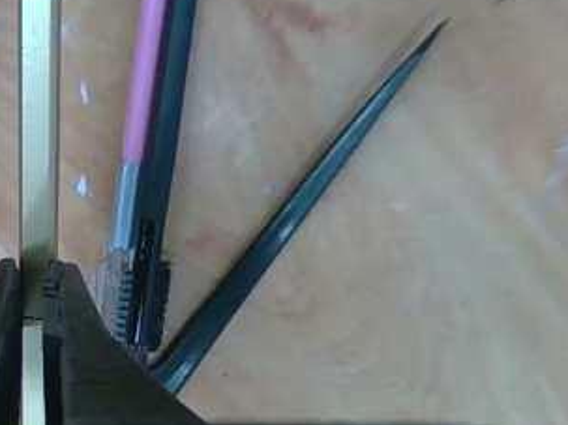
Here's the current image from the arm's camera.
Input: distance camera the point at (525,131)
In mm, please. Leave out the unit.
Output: 193
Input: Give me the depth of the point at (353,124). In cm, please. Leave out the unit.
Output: 18.4
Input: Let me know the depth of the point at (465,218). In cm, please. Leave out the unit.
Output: 19.7
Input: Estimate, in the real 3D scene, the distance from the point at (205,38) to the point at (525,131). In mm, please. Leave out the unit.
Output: 73
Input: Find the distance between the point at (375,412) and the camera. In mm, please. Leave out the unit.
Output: 211
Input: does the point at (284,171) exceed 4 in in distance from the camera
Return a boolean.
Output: True
